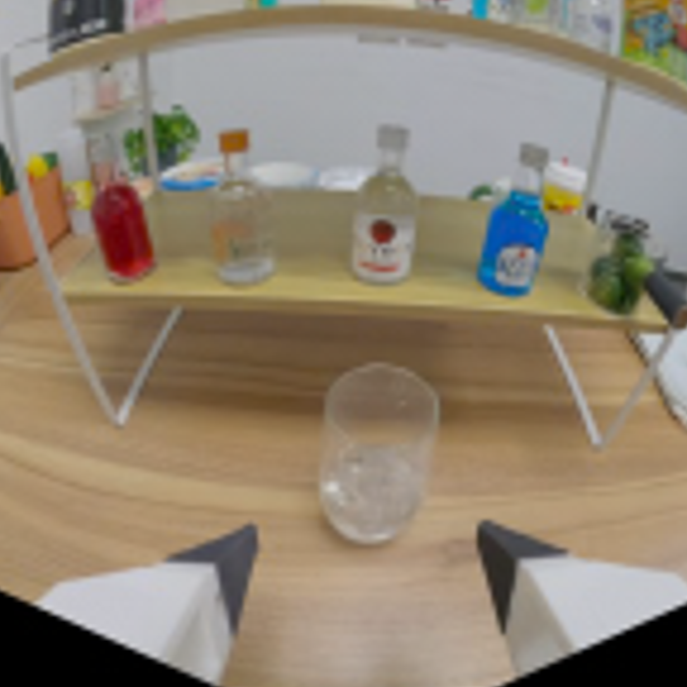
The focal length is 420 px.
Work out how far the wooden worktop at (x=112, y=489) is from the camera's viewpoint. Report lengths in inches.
12.2
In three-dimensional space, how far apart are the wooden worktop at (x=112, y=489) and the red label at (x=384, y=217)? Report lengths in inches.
12.3
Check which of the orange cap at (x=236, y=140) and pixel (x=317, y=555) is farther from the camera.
pixel (x=317, y=555)
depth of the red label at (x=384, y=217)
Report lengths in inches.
9.2
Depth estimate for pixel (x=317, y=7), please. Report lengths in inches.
5.6
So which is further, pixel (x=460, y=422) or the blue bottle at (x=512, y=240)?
pixel (x=460, y=422)
